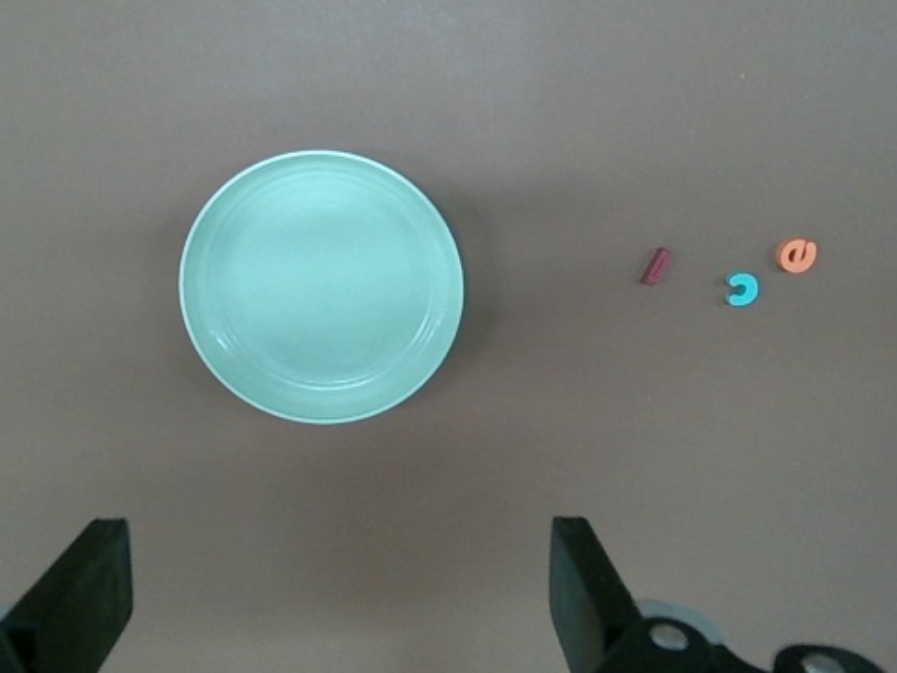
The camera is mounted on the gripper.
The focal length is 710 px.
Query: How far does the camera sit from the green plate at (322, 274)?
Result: 20.2 inches
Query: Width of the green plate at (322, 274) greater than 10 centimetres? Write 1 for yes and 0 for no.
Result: 1
